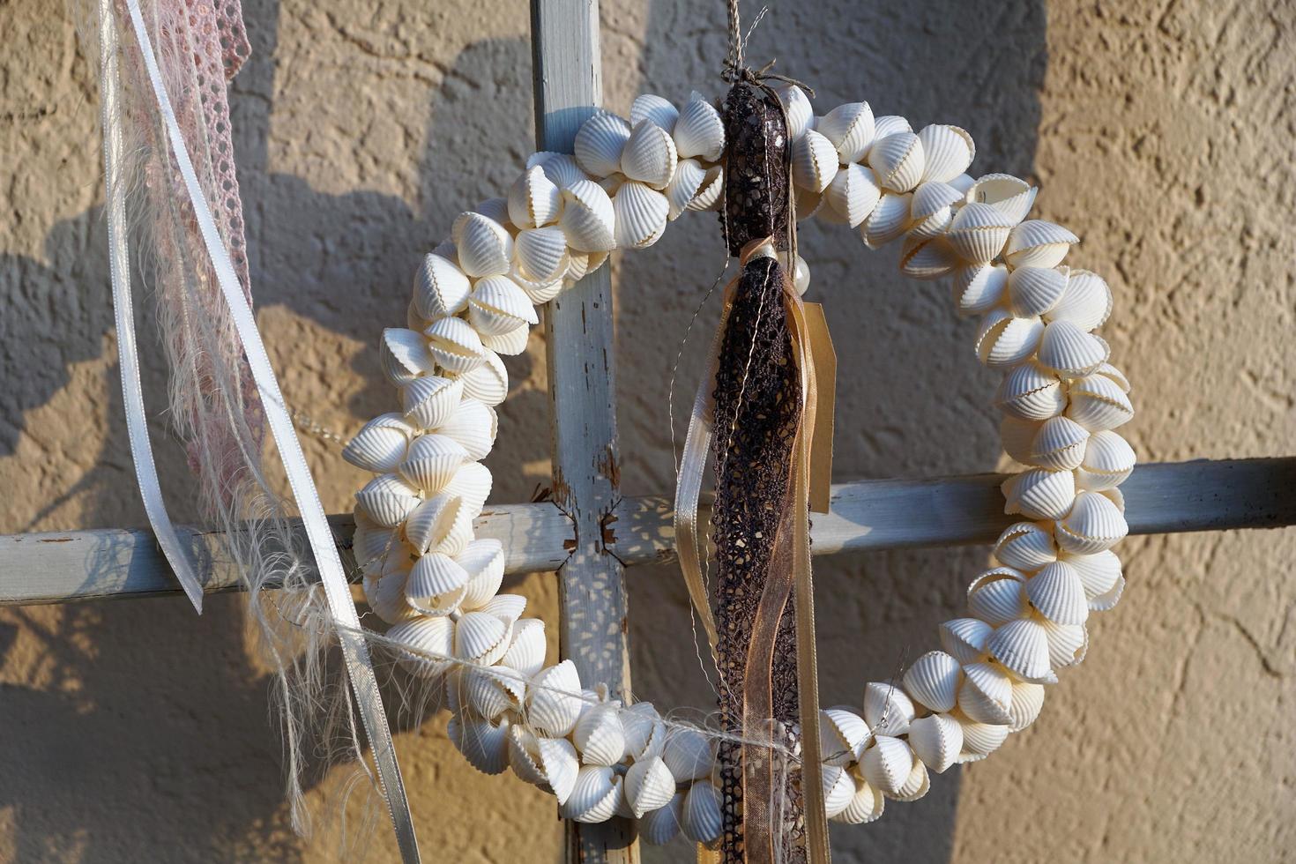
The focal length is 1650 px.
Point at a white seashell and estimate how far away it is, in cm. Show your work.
Location: (1039, 243)
Opposite edges: (1003, 250), (1078, 237)
Apparent size = sqrt((1078 - 1003)**2 + (250 - 237)**2) = 76 px
Actual size ~ 2.6 cm
Depth = focal length * actual size / apparent size = 1650 * 2.6 / 76 = 56.4 cm
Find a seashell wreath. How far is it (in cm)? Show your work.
Location: (636, 215)
Opposite edges: (356, 546), (1121, 377)
Apparent size = sqrt((1121 - 356)**2 + (546 - 377)**2) = 783 px
Actual size ~ 25.8 cm
Depth = focal length * actual size / apparent size = 1650 * 25.8 / 783 = 54.4 cm
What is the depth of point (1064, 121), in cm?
67.6
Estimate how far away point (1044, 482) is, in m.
0.554
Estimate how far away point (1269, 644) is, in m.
0.703
